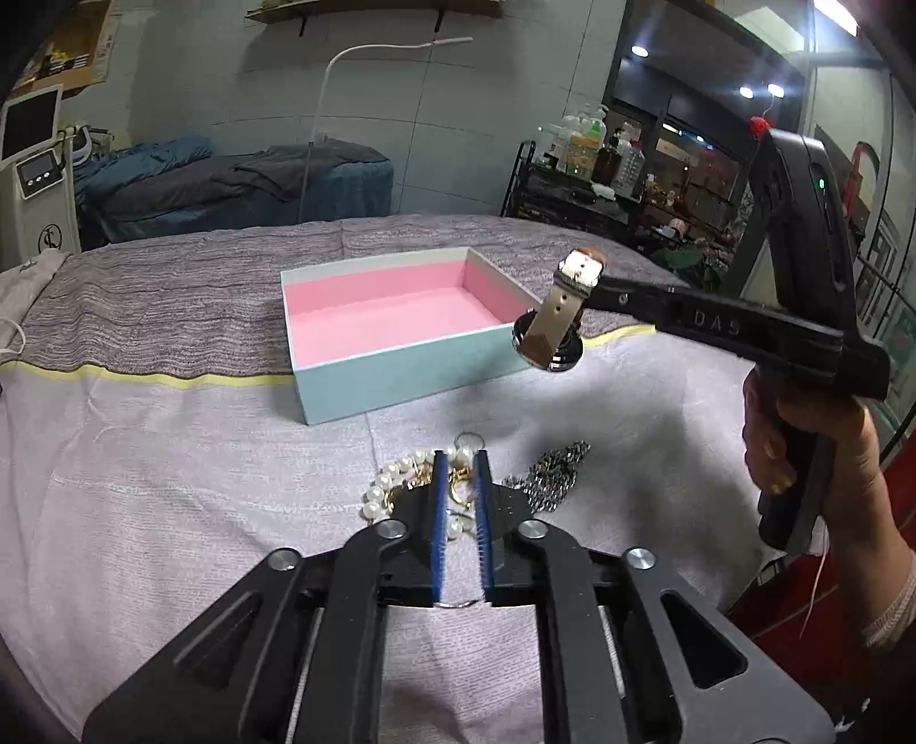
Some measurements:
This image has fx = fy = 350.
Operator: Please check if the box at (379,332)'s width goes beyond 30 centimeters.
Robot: no
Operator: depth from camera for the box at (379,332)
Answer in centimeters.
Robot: 31 centimeters
